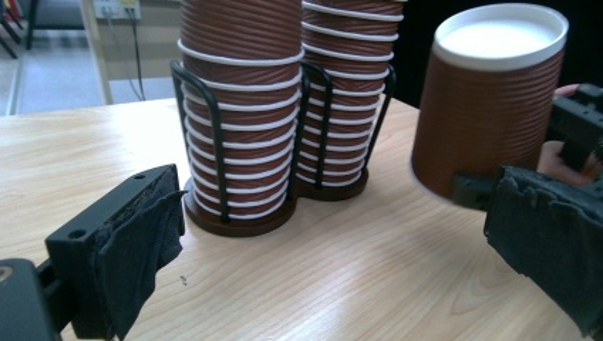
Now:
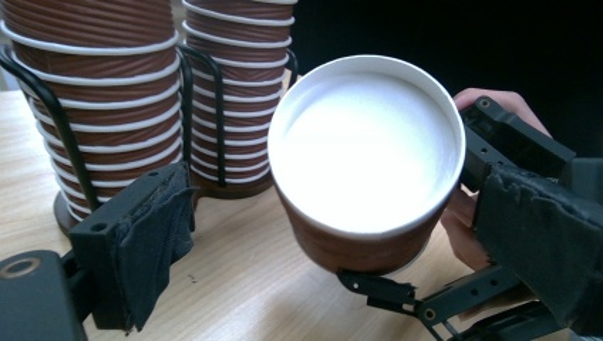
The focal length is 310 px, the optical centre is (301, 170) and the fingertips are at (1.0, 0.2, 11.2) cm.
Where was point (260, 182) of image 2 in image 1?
[353, 187]
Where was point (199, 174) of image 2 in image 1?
[298, 176]
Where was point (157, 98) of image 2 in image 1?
[284, 104]
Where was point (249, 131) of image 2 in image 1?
[349, 138]
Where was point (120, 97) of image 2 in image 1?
[259, 101]
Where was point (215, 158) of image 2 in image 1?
[316, 162]
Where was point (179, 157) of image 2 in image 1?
[289, 158]
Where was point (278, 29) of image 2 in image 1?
[383, 44]
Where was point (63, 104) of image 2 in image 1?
[219, 106]
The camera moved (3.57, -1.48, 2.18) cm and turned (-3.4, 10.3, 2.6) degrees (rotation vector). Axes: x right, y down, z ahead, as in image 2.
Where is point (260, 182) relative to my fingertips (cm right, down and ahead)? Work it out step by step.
In image 1: (353, 187)
Lens distortion: small
With the camera's turn undone = (353, 187) rotated by (3.4, -10.3, -2.6) degrees = (297, 167)
Parallax in x = 297 − 260 = 37 px
Pixels from centre = 297 − 301 = -4 px
Depth = (focal length × move right − pixels from centre × move ahead) ÷ parallax = (310 × 3.57 − (-4) × 2.18) ÷ 37 = (1106.7 − (-8.72)) ÷ 37 = 1115.42 ÷ 37 = 30.1 cm
Right of the camera = (x − centre x) × depth ÷ focal length = (260 − 301) × 30.1 ÷ 310 = -4.0 cm
Down from the camera = (y − centre y) × depth ÷ focal length = (182 − 170) × 30.1 ÷ 310 = 1.2 cm
Offset = (right, down, depth) − fingertips = (-4.0, 1.2, 30.1) − (1.0, 0.2, 11.2) = (-5.0, 1.0, 18.9) cm
If I closed now, would that point be between the fingertips? no
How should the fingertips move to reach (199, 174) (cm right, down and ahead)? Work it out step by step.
In image 1: (298, 176)
Lens distortion: small
With the camera's turn undone = (298, 176) rotated by (3.4, -10.3, -2.6) degrees = (241, 159)
Parallax in x = 241 − 199 = 42 px
Pixels from centre = 241 − 301 = -60 px
Depth = (focal length × move right − pixels from centre × move ahead) ÷ parallax = (310 × 3.57 − (-60) × 2.18) ÷ 42 = (1106.7 − (-130.8)) ÷ 42 = 1237.5 ÷ 42 = 29.5 cm
Right of the camera = (x − centre x) × depth ÷ focal length = (199 − 301) × 29.5 ÷ 310 = -9.7 cm
Down from the camera = (y − centre y) × depth ÷ focal length = (174 − 170) × 29.5 ÷ 310 = 0.4 cm
Offset = (right, down, depth) − fingertips = (-9.7, 0.4, 29.5) − (1.0, 0.2, 11.2) = (-10.7, 0.2, 18.3) cm
If I closed now, would that point be between the fingertips? no
